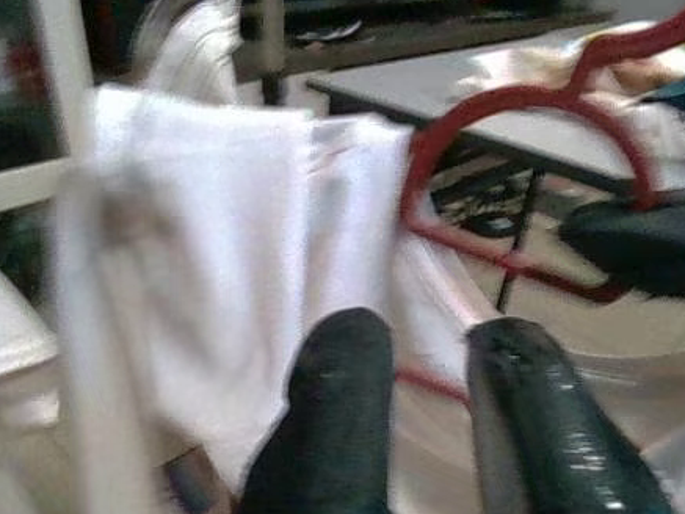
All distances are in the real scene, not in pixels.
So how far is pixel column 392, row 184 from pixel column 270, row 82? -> 591 millimeters
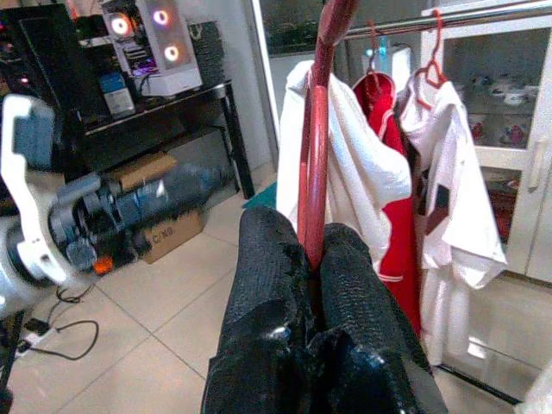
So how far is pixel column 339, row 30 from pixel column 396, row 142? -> 513 millimeters
